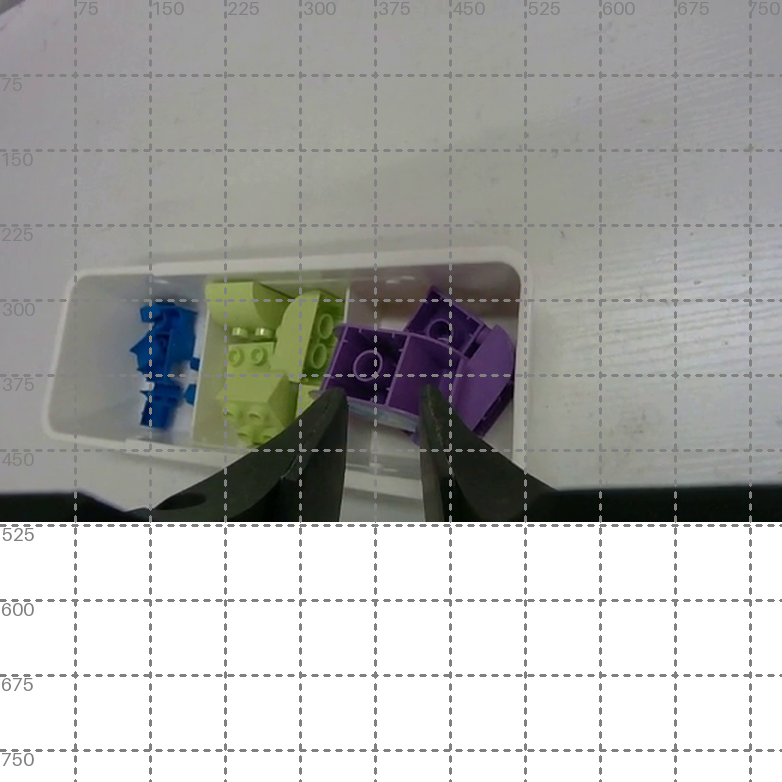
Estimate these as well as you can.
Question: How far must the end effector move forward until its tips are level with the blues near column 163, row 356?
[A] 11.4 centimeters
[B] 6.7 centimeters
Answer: [A] 11.4 centimeters

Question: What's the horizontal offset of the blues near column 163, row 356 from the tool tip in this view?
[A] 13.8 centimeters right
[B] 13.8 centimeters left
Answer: [B] 13.8 centimeters left

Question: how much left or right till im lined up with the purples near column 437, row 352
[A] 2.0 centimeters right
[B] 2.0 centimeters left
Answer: [A] 2.0 centimeters right

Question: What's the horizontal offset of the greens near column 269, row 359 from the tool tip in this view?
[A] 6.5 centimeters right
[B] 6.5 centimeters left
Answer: [B] 6.5 centimeters left

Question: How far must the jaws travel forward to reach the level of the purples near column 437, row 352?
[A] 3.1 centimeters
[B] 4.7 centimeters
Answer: [B] 4.7 centimeters

